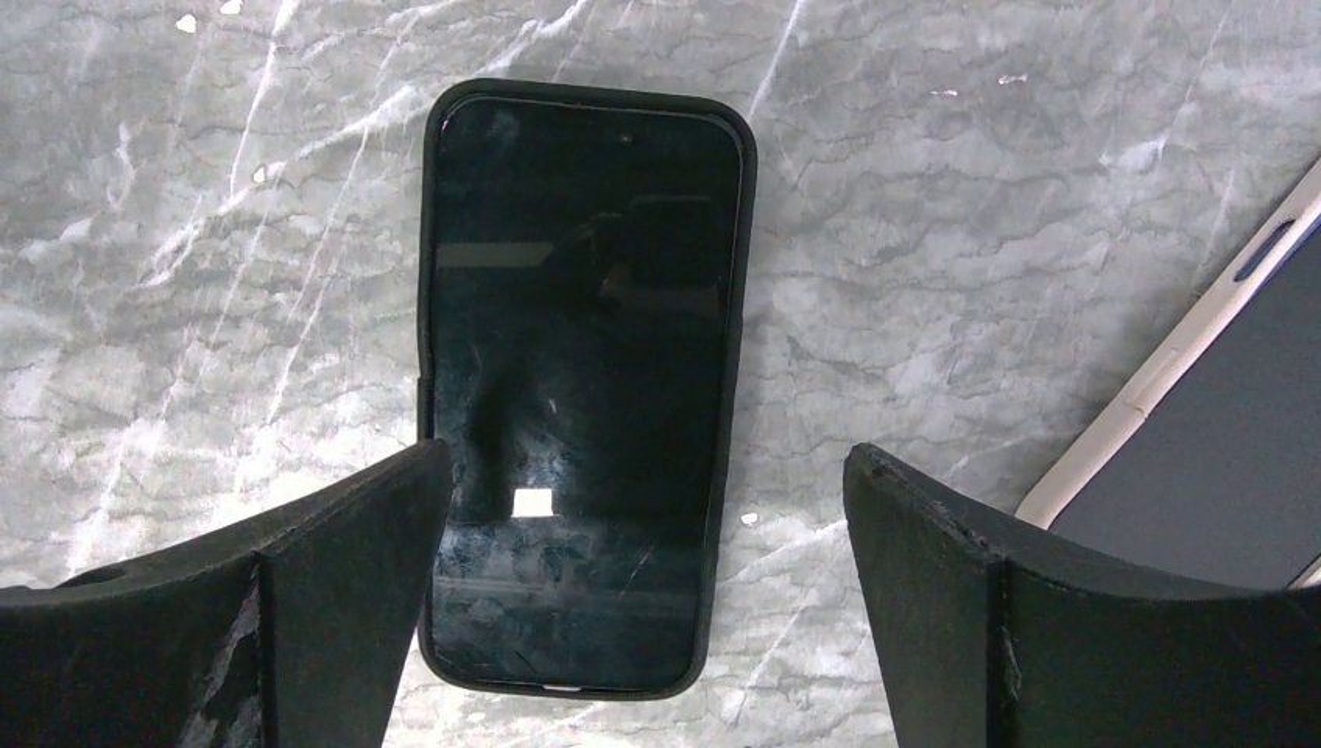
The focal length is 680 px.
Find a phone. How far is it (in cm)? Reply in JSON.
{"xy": [589, 183], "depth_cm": 15.4}
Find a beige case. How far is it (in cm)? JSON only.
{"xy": [1226, 296], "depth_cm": 16.7}
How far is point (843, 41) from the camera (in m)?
0.160
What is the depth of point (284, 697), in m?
0.086
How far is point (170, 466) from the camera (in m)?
0.172
